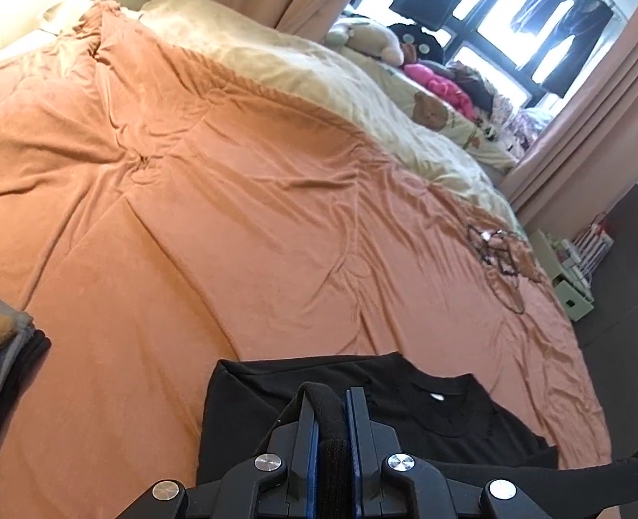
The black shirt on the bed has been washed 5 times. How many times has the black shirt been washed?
5 times

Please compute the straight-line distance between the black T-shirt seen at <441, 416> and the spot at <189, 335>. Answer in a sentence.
The black T-shirt seen at <441, 416> and the spot at <189, 335> sit about 33.1 cm from each other.

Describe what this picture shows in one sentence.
A dark gripper reaches over a black shirt laid on an orange bedspread, with a pale quilt, a pile of soft things and a bright window behind.

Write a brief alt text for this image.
A robotic gripper over a black shirt on an orange-covered bed.

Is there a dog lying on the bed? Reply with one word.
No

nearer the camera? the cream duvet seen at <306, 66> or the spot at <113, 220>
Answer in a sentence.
When the cream duvet seen at <306, 66> and the spot at <113, 220> are compared by distance to the camera, the closer is the spot at <113, 220>.

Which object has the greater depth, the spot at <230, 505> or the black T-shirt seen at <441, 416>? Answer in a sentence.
Between the spot at <230, 505> and the black T-shirt seen at <441, 416>, the object deeper in the scene is the black T-shirt seen at <441, 416>.

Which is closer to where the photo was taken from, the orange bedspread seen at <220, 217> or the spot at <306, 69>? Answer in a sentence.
From the camera's viewpoint, the closer of the orange bedspread seen at <220, 217> and the spot at <306, 69> is the orange bedspread seen at <220, 217>.

